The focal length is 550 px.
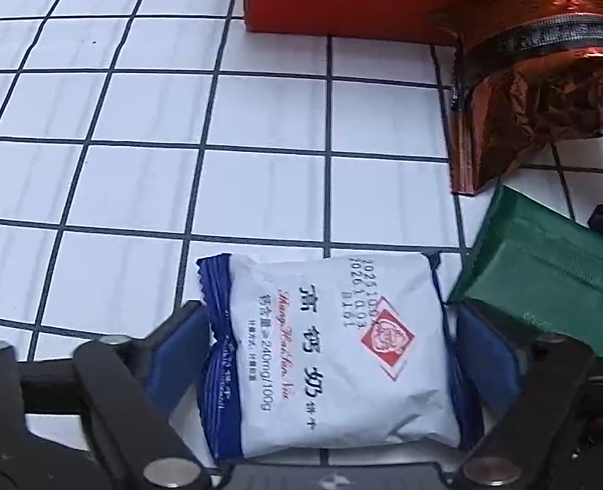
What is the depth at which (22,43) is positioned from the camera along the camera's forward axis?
22.4 centimetres

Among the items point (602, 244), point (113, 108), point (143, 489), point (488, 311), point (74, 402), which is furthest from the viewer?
point (113, 108)

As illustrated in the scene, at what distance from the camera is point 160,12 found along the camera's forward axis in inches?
9.21

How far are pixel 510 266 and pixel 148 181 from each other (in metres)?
0.127

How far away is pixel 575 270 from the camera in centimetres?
16.3

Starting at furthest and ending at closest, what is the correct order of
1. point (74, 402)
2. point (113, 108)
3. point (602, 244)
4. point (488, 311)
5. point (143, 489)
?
point (113, 108) → point (602, 244) → point (488, 311) → point (74, 402) → point (143, 489)

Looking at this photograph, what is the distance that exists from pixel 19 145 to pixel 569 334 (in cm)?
21.1

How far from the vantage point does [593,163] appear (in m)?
0.201

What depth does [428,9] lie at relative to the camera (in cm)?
21.0

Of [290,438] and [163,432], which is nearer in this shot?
[163,432]

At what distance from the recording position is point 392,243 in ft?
0.598

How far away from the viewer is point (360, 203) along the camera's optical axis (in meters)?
0.189

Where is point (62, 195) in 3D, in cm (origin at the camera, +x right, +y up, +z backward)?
(-8.8, 1.6, -18.6)

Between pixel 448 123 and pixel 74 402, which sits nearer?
pixel 74 402

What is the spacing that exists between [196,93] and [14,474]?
178 millimetres

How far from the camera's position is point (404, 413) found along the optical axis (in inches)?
5.52

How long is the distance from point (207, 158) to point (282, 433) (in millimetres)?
103

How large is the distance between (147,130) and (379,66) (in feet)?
0.326

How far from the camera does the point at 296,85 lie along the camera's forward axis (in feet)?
0.703

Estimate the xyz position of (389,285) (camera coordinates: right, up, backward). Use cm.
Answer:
(2.5, -1.2, -15.7)

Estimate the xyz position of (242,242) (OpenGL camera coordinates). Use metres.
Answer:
(-0.019, 0.001, -0.181)

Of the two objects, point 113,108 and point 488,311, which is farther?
point 113,108

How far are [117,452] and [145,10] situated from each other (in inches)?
8.73
